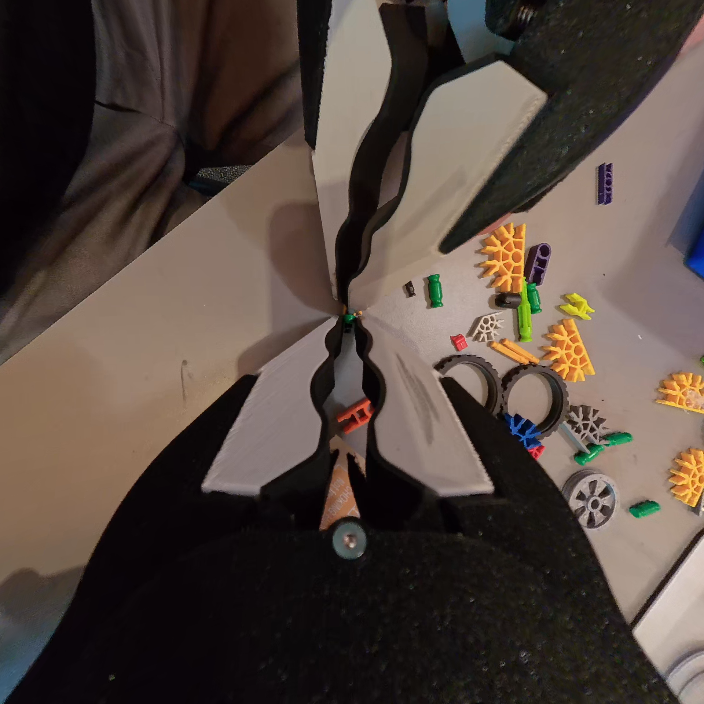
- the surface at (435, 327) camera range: 6.5 in.
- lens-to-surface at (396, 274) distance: 4.3 in.
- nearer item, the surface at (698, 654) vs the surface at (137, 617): The surface at (137, 617).
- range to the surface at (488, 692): 1.5 in.
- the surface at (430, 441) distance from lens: 2.9 in.
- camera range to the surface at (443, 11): 3.3 in.
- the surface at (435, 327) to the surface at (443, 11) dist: 4.6 in.
